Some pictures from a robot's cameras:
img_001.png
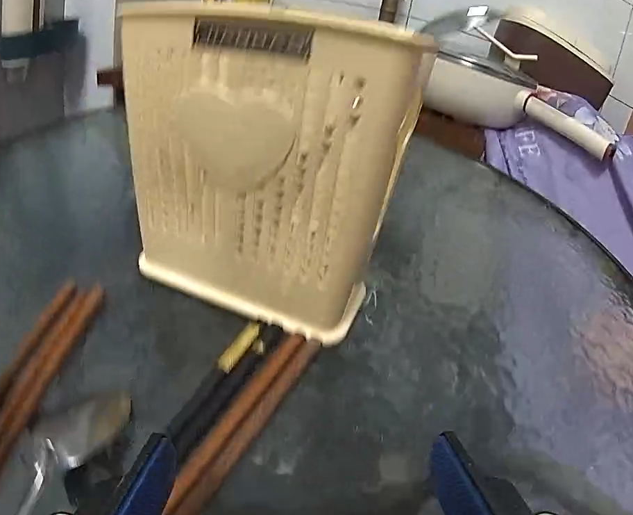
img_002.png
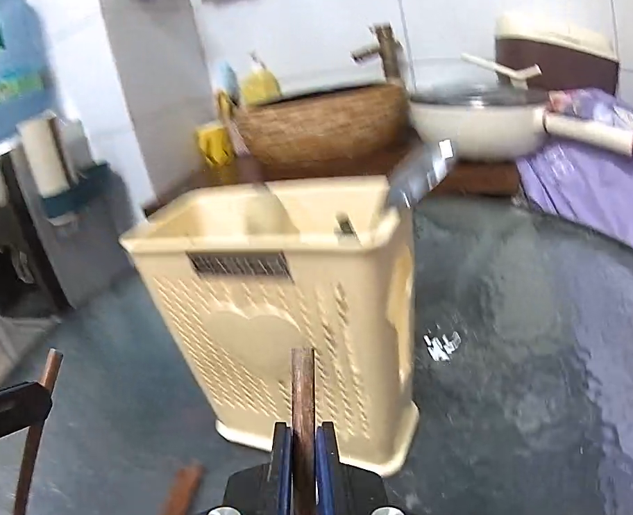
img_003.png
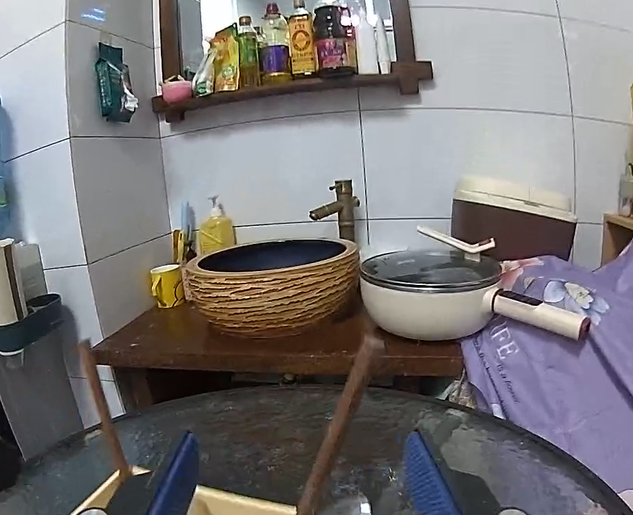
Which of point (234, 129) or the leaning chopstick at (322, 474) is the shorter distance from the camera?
the leaning chopstick at (322, 474)
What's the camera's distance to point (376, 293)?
around 77 cm
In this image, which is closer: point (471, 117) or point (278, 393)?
point (278, 393)
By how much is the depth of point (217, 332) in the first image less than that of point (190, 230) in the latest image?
101 cm
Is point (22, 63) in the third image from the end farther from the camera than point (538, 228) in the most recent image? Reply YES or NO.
NO
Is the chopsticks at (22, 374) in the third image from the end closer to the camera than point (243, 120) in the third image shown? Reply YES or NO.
YES
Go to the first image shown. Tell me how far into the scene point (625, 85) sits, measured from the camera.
around 92 cm
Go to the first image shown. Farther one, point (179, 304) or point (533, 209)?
point (533, 209)
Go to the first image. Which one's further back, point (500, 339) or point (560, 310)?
point (560, 310)
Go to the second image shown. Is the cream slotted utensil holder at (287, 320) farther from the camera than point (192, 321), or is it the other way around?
point (192, 321)
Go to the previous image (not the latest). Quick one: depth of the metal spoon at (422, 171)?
around 18 cm
